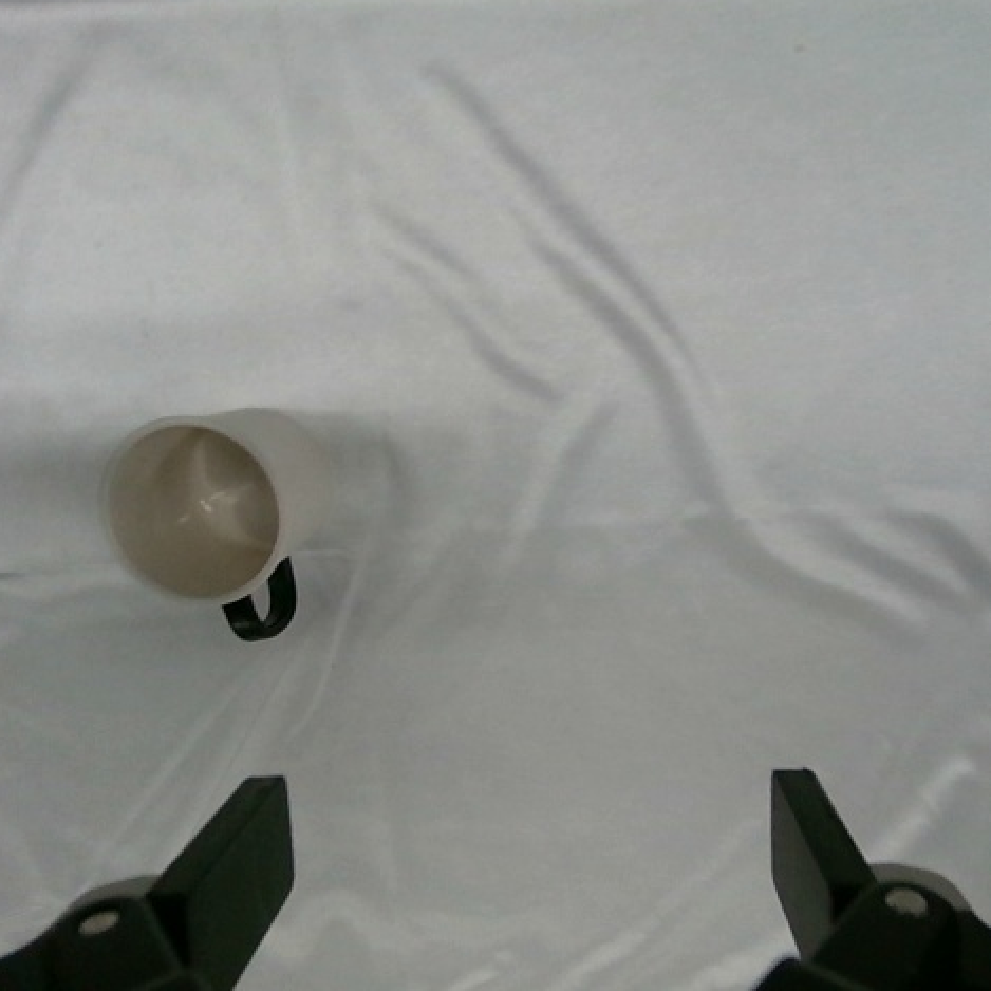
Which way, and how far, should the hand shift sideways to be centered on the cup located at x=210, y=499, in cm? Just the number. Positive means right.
-21.0

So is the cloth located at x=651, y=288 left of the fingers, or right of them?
right

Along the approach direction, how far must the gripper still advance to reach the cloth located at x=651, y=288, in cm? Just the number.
30.8

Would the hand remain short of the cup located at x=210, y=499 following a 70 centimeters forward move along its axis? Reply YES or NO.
NO

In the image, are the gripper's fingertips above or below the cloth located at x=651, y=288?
below

